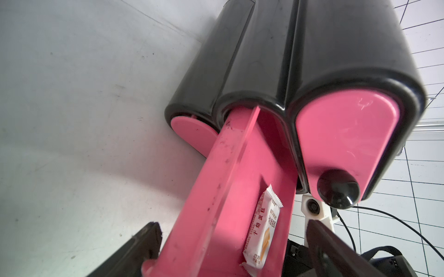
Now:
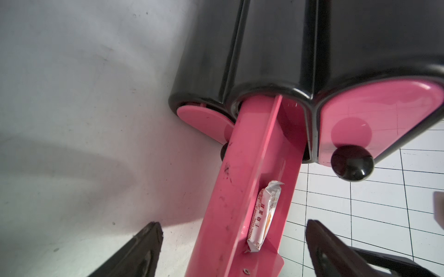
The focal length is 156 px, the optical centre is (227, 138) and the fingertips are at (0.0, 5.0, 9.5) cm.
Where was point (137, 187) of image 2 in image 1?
[141, 202]
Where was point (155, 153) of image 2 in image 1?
[158, 171]
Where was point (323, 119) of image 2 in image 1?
[300, 132]
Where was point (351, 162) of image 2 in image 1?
[337, 187]
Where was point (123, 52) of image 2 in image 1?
[133, 88]
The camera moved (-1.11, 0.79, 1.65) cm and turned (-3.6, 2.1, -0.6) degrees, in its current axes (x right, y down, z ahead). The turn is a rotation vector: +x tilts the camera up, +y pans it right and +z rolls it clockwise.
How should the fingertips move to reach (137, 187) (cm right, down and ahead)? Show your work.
In image 1: (141, 202)
Lens distortion: small
With the camera's turn undone = (141, 202) rotated by (3.6, -2.1, 0.6) degrees = (135, 191)
Shift in y = 191 − 187 = 4 px, too small to triangulate
Depth ≈ 12.2 cm
Right of the camera ≈ -7.1 cm
Down from the camera ≈ 3.6 cm
Offset = (right, down, depth) − fingertips = (-7.1, 3.6, 12.2) − (0.0, 5.0, 9.5) = (-7.1, -1.4, 2.7) cm
Between the fingers? no
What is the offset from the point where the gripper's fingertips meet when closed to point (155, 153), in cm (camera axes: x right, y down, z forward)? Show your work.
In image 1: (158, 171)
Lens distortion: small
With the camera's turn undone = (158, 171) rotated by (3.6, -2.1, 0.6) degrees = (152, 161)
Shift in y = 161 − 153 = 8 px, too small to triangulate
Depth ≈ 13.5 cm
Right of the camera = (x − centre x) × depth ÷ focal length = (155 − 227) × 13.5 ÷ 156 = -6.2 cm
Down from the camera = (y − centre y) × depth ÷ focal length = (153 − 138) × 13.5 ÷ 156 = 1.3 cm
Offset = (right, down, depth) − fingertips = (-6.2, 1.3, 13.5) − (0.0, 5.0, 9.5) = (-6.2, -3.7, 4.0) cm
Between the fingers? no
